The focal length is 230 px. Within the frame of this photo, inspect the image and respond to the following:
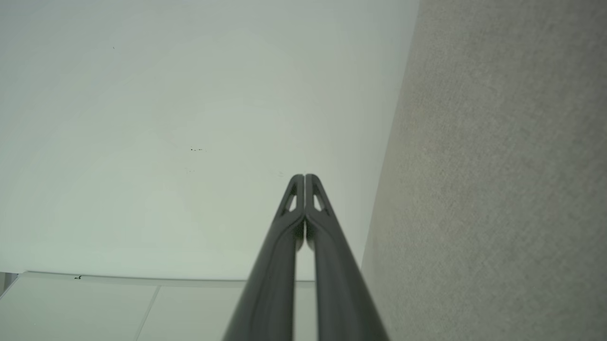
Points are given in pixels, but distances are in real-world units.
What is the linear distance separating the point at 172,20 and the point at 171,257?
0.61m

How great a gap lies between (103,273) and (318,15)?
3.131 feet

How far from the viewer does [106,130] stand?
49.0 cm

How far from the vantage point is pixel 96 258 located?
683mm

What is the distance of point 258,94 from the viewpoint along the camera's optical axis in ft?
1.47

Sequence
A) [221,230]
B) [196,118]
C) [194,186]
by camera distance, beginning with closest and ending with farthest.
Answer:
[196,118], [194,186], [221,230]

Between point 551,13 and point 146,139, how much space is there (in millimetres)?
610

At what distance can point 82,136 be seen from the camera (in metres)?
0.50

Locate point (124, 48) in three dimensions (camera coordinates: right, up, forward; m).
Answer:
(-0.332, 0.221, 0.416)

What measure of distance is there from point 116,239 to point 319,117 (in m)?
0.67

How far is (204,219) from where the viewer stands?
59.9cm

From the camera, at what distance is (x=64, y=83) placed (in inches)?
17.67

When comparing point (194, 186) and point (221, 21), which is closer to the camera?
point (221, 21)

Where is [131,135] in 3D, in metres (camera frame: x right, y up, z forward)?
(-0.372, 0.069, 0.492)

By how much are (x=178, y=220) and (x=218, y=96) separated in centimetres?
35.4

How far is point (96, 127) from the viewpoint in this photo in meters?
0.49

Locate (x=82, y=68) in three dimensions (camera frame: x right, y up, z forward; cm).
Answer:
(-43.3, 19.5, 43.4)

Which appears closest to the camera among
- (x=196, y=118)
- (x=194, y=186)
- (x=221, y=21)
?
(x=221, y=21)

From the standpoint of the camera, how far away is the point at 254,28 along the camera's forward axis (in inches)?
15.81

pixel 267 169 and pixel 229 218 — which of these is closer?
pixel 267 169

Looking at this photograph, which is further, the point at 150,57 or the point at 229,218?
the point at 229,218

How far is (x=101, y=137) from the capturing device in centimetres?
49.8

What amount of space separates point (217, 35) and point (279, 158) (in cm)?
26.0
